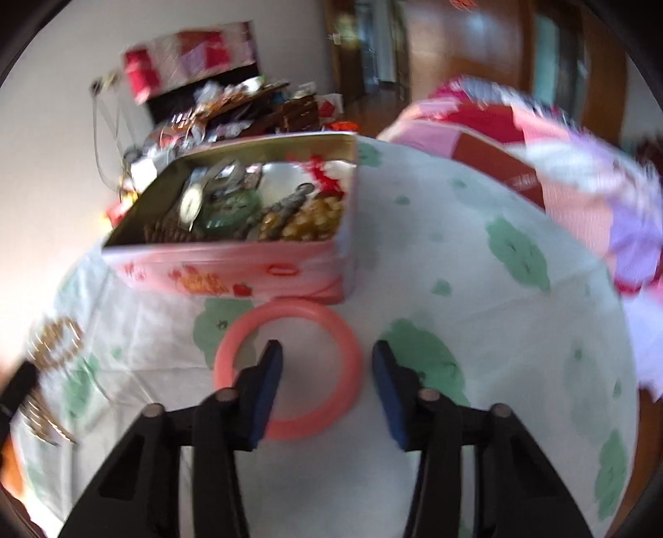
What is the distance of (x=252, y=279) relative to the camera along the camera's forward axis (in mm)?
138

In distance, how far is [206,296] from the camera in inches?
6.36

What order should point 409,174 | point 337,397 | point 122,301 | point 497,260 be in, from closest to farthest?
1. point 337,397
2. point 497,260
3. point 122,301
4. point 409,174

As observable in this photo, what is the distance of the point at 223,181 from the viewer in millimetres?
191

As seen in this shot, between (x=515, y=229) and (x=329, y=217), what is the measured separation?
14.8 cm

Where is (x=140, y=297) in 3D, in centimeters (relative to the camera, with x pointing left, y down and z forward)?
(15.2, 1.2, 17.0)

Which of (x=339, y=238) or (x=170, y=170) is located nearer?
(x=339, y=238)

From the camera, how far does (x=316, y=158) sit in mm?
223

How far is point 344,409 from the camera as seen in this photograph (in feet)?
0.36

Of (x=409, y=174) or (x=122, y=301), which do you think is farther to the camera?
(x=409, y=174)

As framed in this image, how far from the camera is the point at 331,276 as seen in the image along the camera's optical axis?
0.425ft

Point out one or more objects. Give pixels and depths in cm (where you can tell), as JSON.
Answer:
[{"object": "white tablecloth", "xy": [477, 290], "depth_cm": 13.6}, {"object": "pink bangle", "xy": [286, 368]}]

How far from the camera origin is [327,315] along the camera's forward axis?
5.50 inches

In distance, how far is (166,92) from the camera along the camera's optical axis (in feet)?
2.81

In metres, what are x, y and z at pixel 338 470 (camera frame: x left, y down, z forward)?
(-0.007, 0.084, 0.091)

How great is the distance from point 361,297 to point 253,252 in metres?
0.07

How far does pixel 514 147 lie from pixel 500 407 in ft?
1.99

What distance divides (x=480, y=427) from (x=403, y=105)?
354.3 cm
